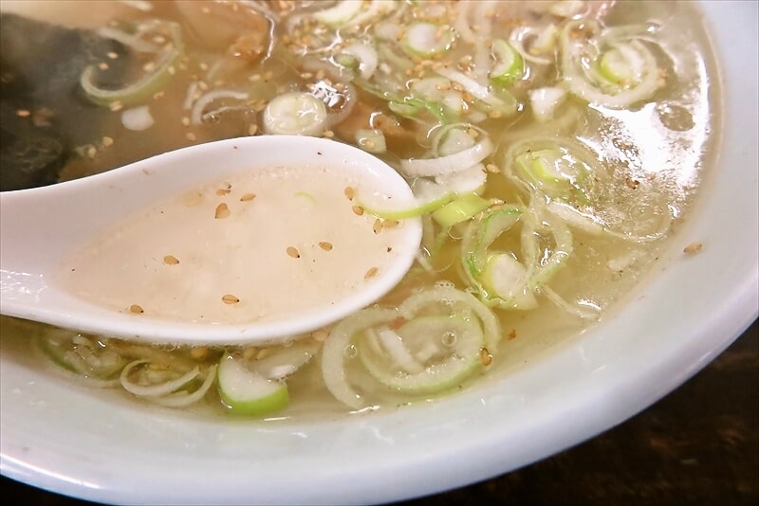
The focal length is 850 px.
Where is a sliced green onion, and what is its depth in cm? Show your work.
Location: (435, 369)
Endpoints: (366, 369), (483, 340)
Span in the image = √((483 − 366)² + (369 − 340)²) = 121 px
Real span ≈ 2.2 cm
Depth = focal length × real span / span in the image = 850 × 2.2 / 121 = 15.5 cm
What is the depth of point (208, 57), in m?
0.204
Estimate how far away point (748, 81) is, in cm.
17.0
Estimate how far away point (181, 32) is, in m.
0.209
